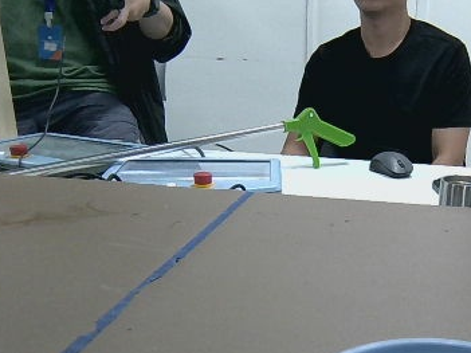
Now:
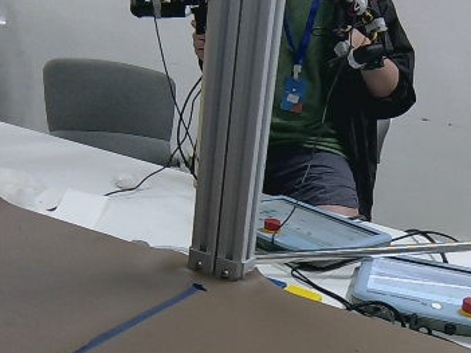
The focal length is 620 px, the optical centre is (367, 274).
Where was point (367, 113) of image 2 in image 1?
[133, 49]
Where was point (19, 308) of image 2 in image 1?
out of view
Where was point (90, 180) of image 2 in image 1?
out of view
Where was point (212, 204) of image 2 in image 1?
out of view
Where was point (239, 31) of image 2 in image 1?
out of view
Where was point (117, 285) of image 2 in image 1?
out of view
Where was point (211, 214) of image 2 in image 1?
out of view
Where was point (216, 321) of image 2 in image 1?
out of view
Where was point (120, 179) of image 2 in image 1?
out of view
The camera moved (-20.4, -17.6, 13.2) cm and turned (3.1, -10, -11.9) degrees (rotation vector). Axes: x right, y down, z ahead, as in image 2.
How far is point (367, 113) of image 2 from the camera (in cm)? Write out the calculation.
Match in image 1: (133, 49)
Lens distortion: small
Without the rotation = (133, 49) rotated by (-3.1, 10, 11.9) degrees = (297, 65)
Parallax in x = 297 - 367 = -70 px
Pixels from centre = 297 - 367 = -70 px
Depth = (focal length · move right - pixels from centre · move ahead) / parallax = (620 · (-20.4) - (-70) · 13.2) / (-70) = (-12648 - (-924)) / (-70) = -11724 / (-70) = 167.5 cm
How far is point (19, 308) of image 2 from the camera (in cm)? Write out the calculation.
Match in image 1: out of view, so can't triangulate
Depth by eye ≈ 53.6 cm
